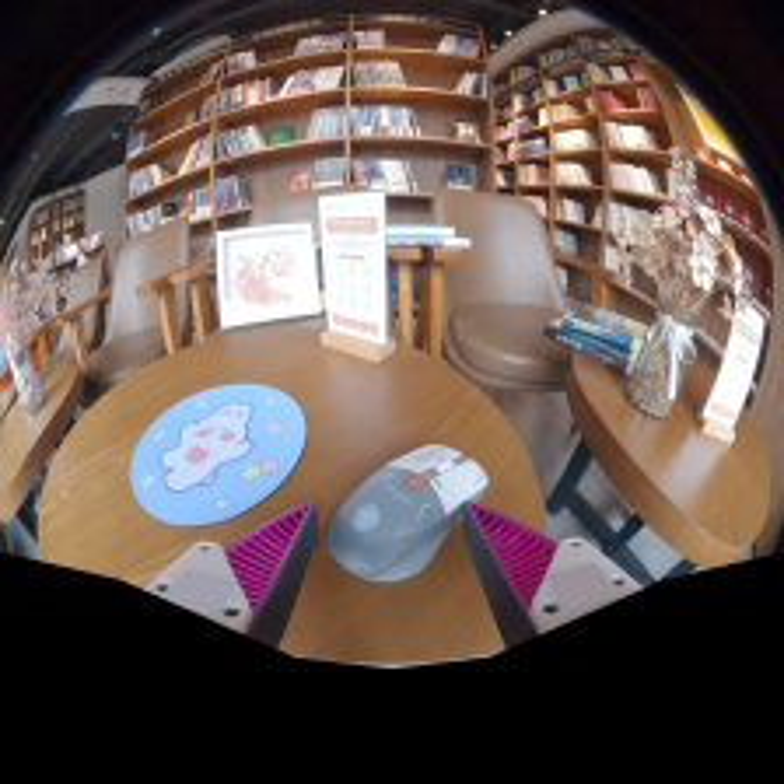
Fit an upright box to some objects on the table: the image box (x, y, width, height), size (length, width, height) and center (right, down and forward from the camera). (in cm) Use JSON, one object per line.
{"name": "gray computer mouse", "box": [326, 444, 164, 137], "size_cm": [11.1, 6.3, 3.5], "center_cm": [1.1, 8.0, 19.5]}

